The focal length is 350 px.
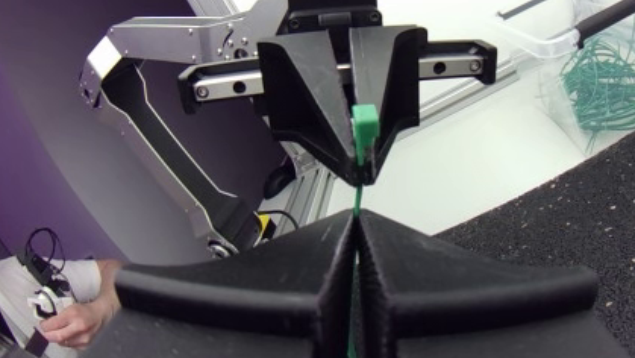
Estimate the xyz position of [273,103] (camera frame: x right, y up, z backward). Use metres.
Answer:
(-0.020, 0.034, -0.153)

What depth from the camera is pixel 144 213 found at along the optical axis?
1.402 metres

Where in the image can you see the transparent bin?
[544, 40]

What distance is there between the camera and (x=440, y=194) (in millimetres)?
495

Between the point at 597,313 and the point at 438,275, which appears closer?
the point at 438,275

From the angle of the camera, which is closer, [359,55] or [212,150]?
[359,55]

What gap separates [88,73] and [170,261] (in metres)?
1.234

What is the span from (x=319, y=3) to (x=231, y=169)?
189.4 cm

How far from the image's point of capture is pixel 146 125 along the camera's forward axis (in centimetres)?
41.9

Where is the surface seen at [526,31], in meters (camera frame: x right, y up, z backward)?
(0.441, 0.304, -0.583)

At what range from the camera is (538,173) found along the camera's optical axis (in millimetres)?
384

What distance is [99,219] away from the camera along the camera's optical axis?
3.931ft

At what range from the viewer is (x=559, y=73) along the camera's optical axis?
28.7 centimetres

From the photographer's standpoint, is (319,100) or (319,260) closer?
(319,260)

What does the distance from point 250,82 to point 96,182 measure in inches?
55.05

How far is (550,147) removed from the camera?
40.2 cm

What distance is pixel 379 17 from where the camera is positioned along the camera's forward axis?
0.153m

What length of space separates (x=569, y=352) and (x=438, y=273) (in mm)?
23
